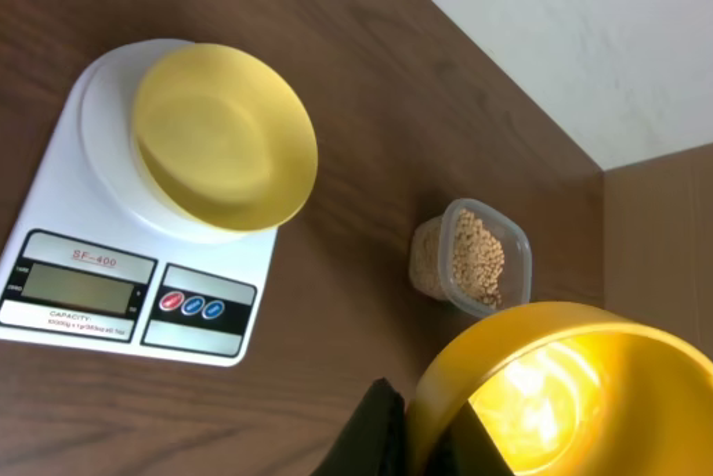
In the frame, is the scale near 122,278 left or right of the gripper jaws?
left
Which side of the TARE button near 192,305 are the jaws on in the picture, left or right?
right
After a forward step of 20 cm, would the gripper's fingertips sit short of the scale near 122,278? (Y/N)
N
